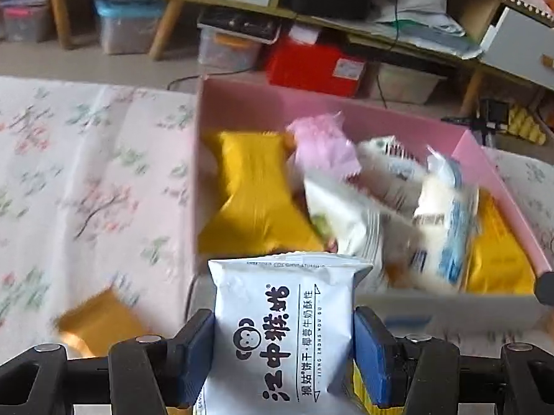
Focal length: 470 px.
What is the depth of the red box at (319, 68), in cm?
117.5
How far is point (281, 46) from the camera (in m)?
1.057
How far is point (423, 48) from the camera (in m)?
1.036
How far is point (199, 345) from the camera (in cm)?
11.5
